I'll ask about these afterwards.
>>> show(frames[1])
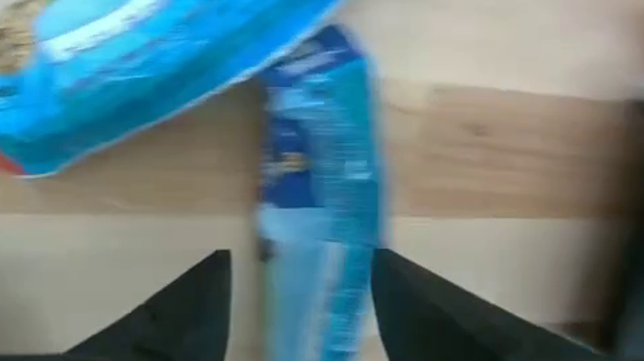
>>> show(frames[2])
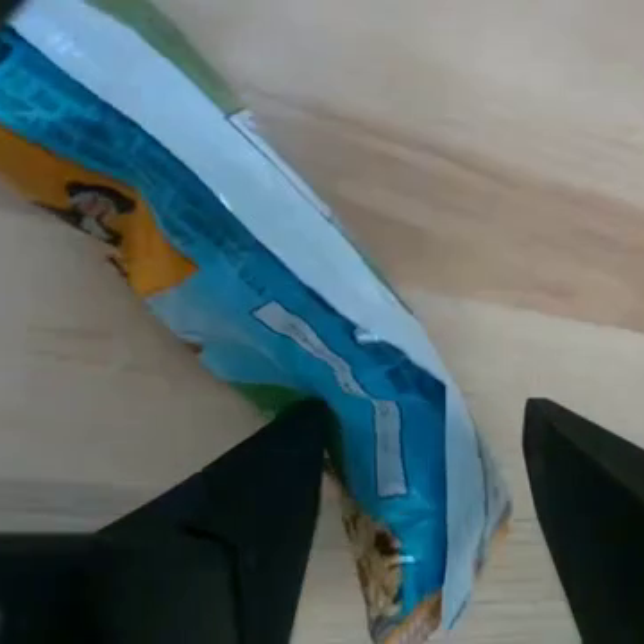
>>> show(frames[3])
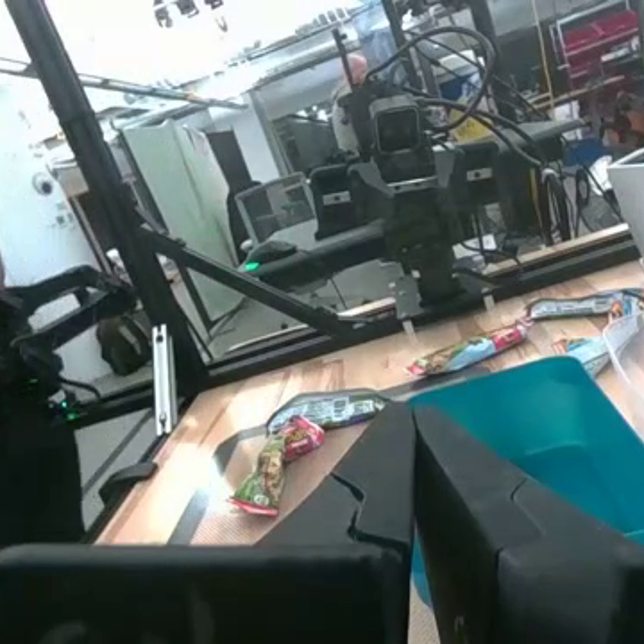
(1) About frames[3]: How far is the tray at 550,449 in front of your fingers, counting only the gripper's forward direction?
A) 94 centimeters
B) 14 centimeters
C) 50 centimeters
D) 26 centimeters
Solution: D)
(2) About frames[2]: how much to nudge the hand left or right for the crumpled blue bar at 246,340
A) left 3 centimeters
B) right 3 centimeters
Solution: A)
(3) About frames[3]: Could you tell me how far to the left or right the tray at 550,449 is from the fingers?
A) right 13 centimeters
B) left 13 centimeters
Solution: A)
